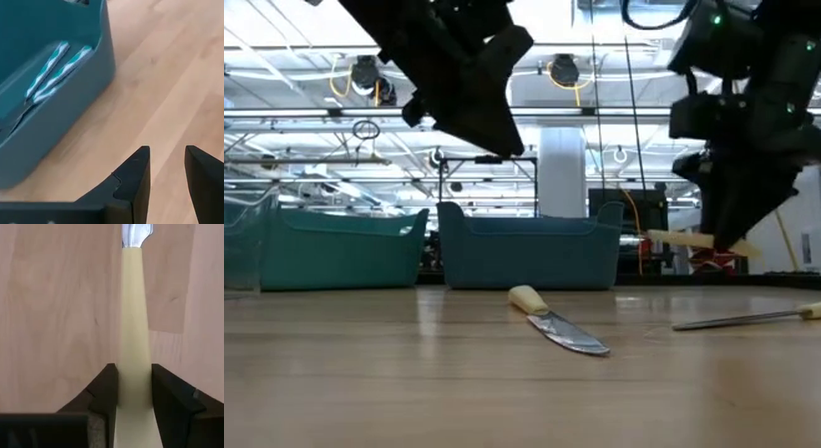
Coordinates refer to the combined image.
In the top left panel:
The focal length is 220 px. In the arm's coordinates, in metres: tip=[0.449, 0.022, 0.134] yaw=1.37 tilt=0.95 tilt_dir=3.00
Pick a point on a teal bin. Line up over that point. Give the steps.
Teal bin: pixel (15, 76)
Spot straight below the gripper: (169, 215)
Error right in the image: about -0.235 m
Error up in the image: about 0.213 m
Image right, in the arm's axes = (cos(yaw), sin(yaw)) = (cos(1.37), sin(1.37)) = (0.199, 0.980)
Image up, in the arm's axes = (-sin(yaw), cos(yaw)) = (-0.980, 0.199)
Move = error right * image right + error up * image up = -0.235 * (0.199, 0.980) + 0.213 * (-0.980, 0.199) = (-0.256, -0.188) m
Target = tip + move = (0.449, 0.022) + (-0.256, -0.188) = (0.193, -0.166) m
Length of the move = sqrt((-0.256)^2 + (-0.188)^2) = 0.318 m
Lined up already (within 0.02 m)? 0.318 >= 0.02, so no
